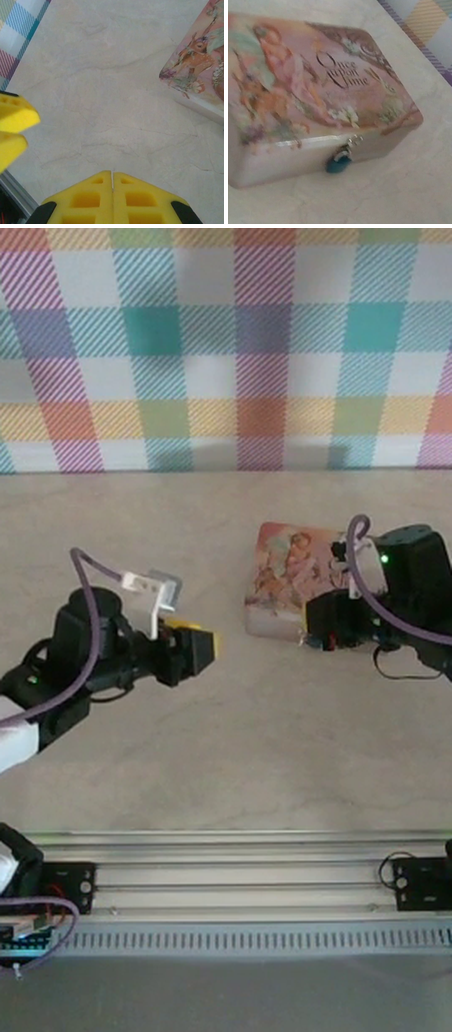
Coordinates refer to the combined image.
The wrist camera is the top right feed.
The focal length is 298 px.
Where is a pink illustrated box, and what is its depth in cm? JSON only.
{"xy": [291, 77], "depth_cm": 31.9}
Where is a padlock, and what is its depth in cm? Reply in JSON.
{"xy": [339, 160], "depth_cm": 34.7}
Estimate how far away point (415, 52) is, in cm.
68.7
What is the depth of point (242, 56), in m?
0.299
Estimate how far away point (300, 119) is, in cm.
29.3
